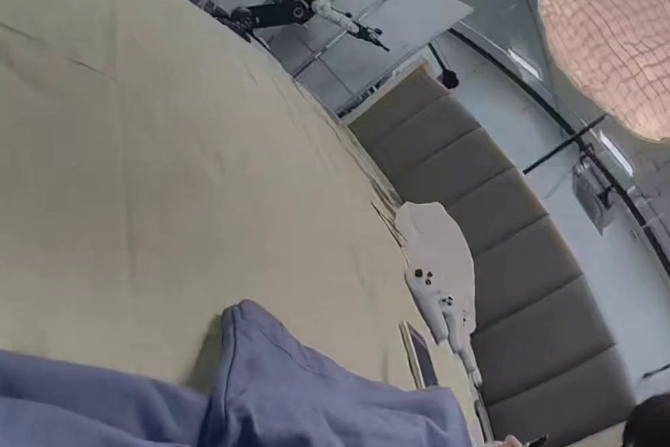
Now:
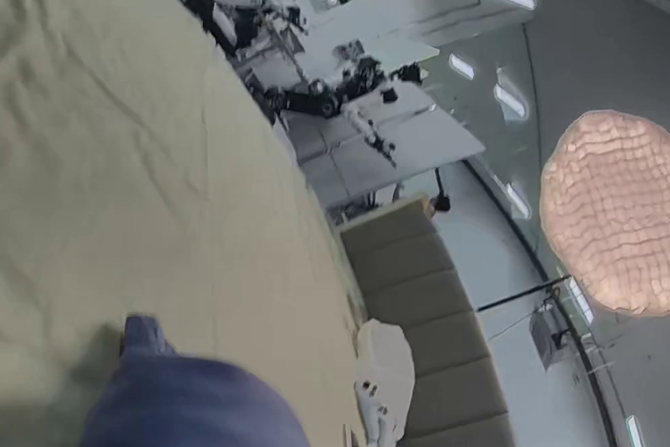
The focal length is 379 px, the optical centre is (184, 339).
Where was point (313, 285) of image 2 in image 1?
[321, 168]
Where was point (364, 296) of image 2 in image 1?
[391, 181]
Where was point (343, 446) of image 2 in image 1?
[406, 351]
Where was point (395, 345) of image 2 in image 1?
[440, 225]
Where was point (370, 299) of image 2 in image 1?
[399, 184]
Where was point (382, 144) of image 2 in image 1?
[367, 32]
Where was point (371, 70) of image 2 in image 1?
out of view
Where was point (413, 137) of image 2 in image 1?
[397, 18]
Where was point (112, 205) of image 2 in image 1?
out of view
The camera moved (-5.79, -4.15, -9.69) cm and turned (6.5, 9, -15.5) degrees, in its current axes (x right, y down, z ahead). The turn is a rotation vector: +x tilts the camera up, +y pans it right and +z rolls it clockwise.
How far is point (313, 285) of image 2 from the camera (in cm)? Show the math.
In image 1: (321, 168)
Lens distortion: too large to triangulate
Depth ≈ 62.1 cm
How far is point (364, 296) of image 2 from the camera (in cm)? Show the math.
In image 1: (391, 181)
Lens distortion: too large to triangulate
Depth ≈ 113.7 cm
